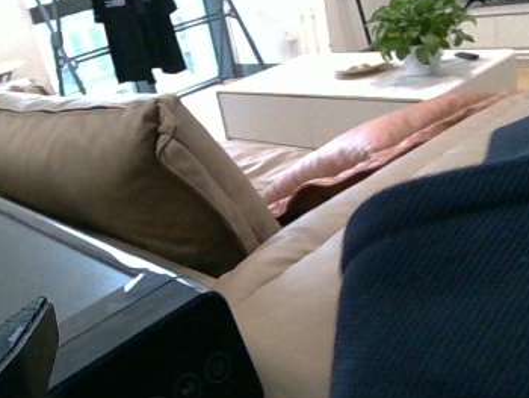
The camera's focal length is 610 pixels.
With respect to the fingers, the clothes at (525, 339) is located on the right.
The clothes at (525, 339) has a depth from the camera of 7.3 cm.
